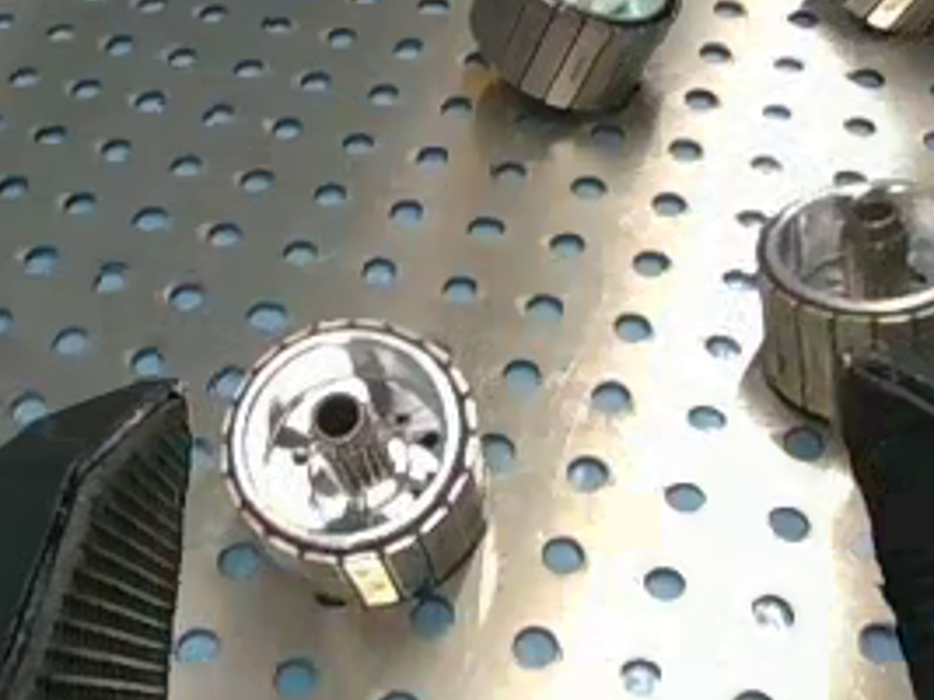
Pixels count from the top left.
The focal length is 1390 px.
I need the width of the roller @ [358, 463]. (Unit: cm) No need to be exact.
Around 4 cm, I'd say.
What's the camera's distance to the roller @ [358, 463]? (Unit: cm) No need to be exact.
Its depth is about 20 cm.
